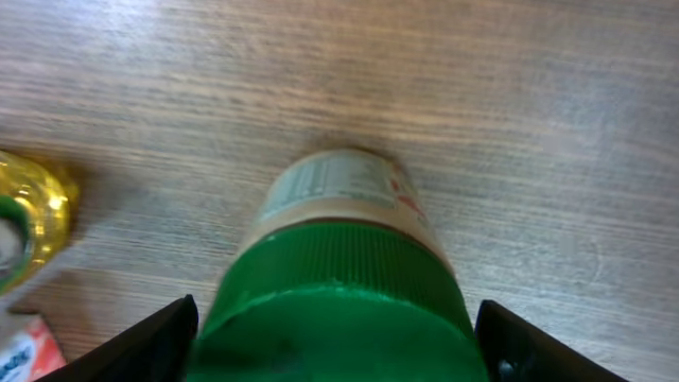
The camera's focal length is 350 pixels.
The gripper tips — how far from the green-lidded jar located at <337, 309> in centimeters?
3.3 cm
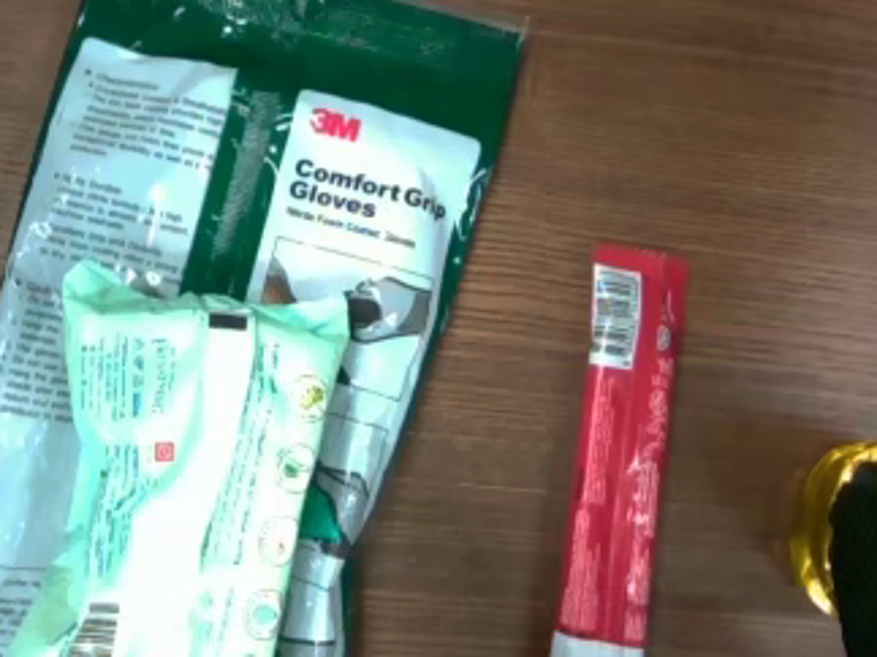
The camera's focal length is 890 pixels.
The gripper tips — how far from the smaller pale green packet located at <199, 367> in centimeters?
14.9 cm
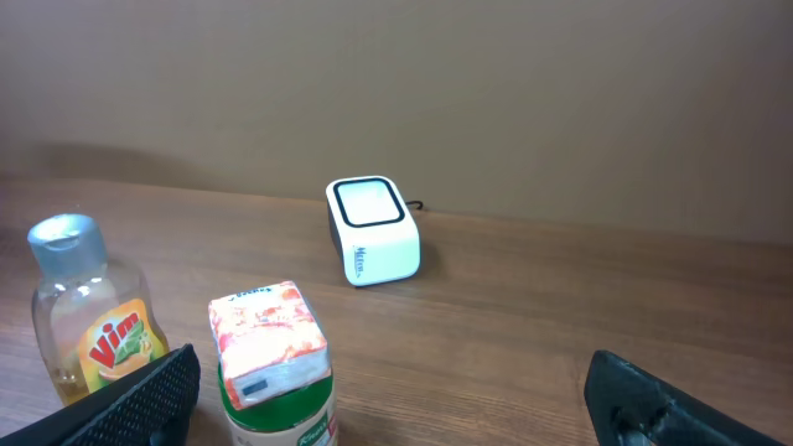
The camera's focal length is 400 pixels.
The gripper tips — how far from the bottle located at <100, 338> in centimeters?
22.0 cm
